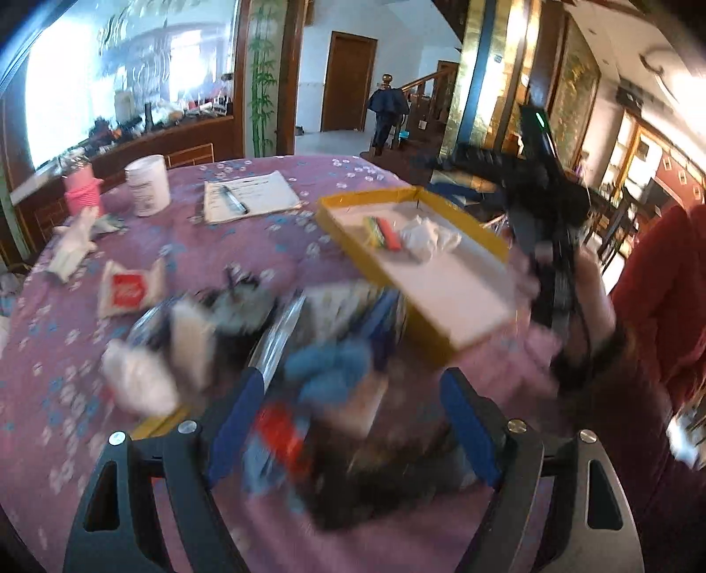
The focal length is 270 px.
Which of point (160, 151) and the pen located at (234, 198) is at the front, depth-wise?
Should be the pen located at (234, 198).
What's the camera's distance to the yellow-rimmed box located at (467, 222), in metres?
I'd estimate 0.428 meters.
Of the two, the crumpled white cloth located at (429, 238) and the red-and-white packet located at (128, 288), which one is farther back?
The crumpled white cloth is the farther one.
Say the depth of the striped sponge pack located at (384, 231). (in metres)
0.388 meters, roughly.
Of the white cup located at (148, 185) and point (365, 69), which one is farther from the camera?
Point (365, 69).
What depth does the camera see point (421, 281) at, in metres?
It's about 0.346 meters away.
